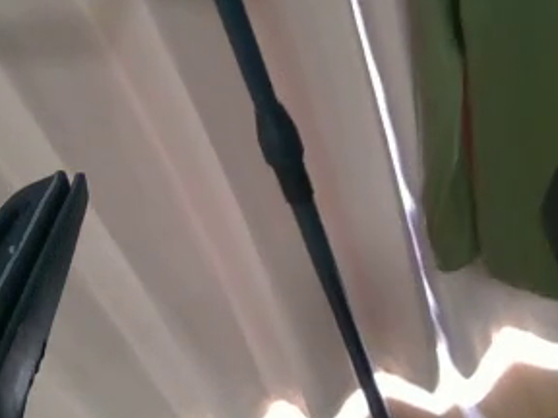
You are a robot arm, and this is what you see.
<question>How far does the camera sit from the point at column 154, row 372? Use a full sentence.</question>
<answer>The point at column 154, row 372 lies at roughly 43.3 inches from the camera.</answer>
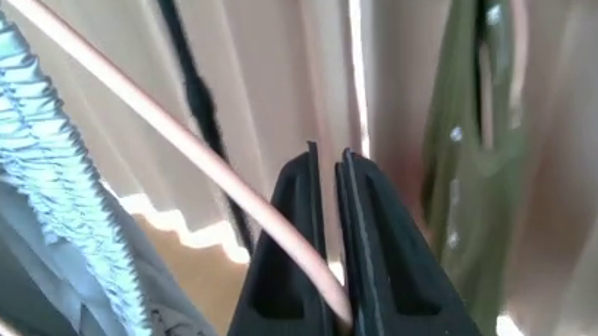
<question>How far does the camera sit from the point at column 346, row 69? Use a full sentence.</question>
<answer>The point at column 346, row 69 lies at roughly 29.6 inches from the camera.</answer>
